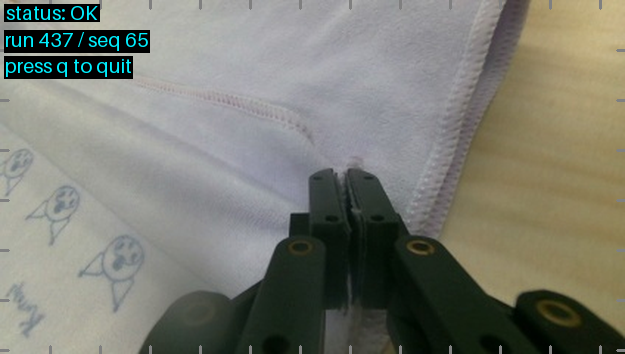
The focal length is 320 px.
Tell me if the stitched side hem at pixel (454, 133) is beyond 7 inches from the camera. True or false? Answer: False
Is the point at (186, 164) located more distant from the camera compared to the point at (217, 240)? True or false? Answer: True
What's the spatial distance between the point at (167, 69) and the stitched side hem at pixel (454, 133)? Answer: 6.6 inches
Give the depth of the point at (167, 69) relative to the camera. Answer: 7.5 inches
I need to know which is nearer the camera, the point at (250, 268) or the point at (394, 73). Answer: The point at (250, 268)
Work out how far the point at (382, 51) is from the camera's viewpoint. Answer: 5.4 inches
